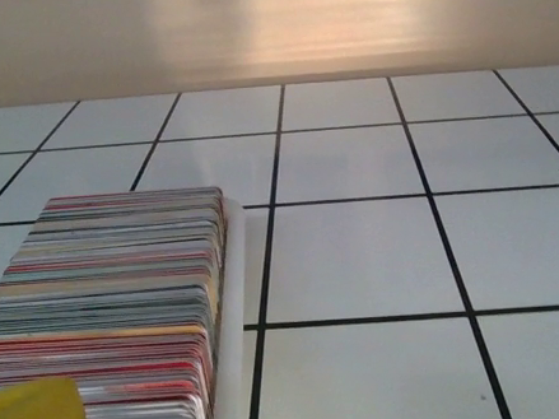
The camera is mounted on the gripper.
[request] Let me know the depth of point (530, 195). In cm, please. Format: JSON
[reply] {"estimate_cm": 29.9}
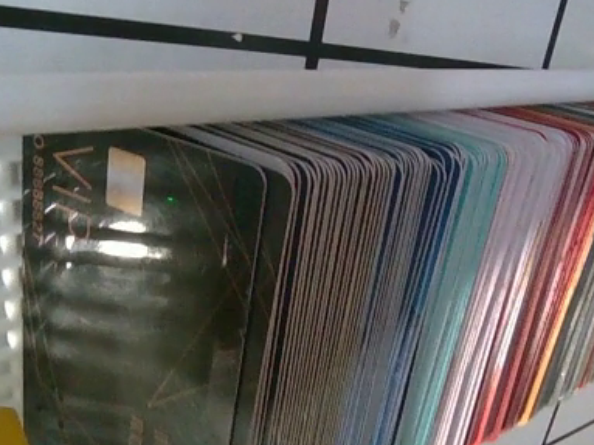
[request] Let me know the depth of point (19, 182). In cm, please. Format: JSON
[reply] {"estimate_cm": 12.1}
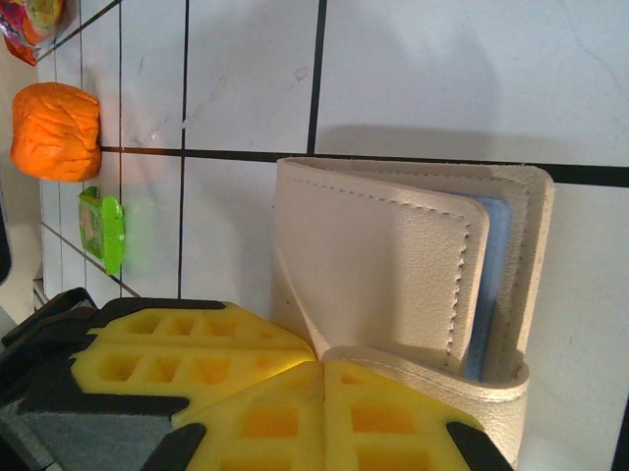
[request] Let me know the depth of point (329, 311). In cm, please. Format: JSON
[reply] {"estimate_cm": 10.4}
